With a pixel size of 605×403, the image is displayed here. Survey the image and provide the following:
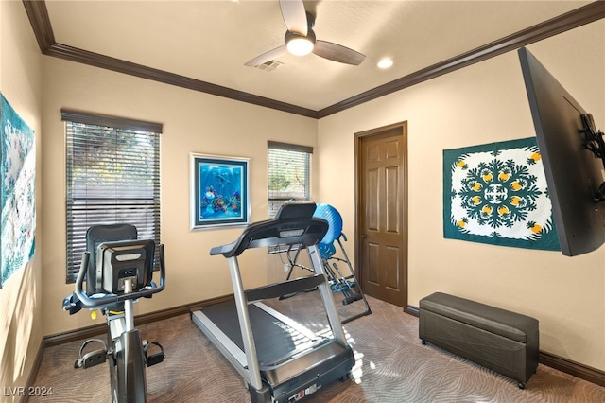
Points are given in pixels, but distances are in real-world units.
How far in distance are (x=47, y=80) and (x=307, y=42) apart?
2637 mm

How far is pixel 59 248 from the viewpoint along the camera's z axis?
113 inches

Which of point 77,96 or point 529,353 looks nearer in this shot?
point 529,353

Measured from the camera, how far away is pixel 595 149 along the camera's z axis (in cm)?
103

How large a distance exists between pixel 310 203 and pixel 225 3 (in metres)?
1.73

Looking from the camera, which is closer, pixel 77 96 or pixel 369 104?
pixel 77 96

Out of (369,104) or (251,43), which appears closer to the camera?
(251,43)

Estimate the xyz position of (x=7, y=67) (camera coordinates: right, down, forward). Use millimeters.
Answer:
(-1779, -806, 1697)

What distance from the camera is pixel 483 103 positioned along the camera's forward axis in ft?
9.64

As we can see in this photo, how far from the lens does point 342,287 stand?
358 centimetres

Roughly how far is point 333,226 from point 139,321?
2.56m

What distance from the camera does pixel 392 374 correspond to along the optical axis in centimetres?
240

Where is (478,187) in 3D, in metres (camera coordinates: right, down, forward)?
(1.85, -0.14, 2.96)

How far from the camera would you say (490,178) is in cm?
287

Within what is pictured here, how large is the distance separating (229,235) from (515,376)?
11.1 feet

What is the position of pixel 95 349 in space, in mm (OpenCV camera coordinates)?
(-2061, 1469, 2799)

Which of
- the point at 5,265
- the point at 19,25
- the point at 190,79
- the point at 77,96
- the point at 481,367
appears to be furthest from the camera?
the point at 190,79

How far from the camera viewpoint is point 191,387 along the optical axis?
2.25 meters

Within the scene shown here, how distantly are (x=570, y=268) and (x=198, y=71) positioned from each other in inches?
168

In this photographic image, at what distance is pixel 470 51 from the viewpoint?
295cm

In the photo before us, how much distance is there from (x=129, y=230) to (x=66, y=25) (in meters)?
1.92

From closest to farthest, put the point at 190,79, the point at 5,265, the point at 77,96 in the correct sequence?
the point at 5,265 → the point at 77,96 → the point at 190,79

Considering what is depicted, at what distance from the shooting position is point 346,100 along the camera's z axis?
4.42 m
